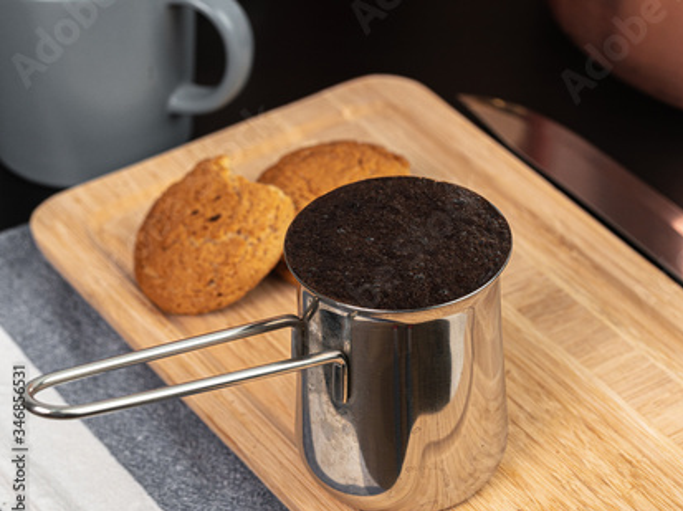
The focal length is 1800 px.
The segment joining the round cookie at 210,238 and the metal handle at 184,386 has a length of 15.0 cm.
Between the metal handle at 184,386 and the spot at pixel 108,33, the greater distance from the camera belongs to the spot at pixel 108,33.
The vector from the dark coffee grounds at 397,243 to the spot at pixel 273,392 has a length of 11.5 cm.
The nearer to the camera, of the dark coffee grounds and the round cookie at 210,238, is the dark coffee grounds.
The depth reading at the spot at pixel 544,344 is 70.6 cm.
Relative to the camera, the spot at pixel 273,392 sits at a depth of 68.3 cm.
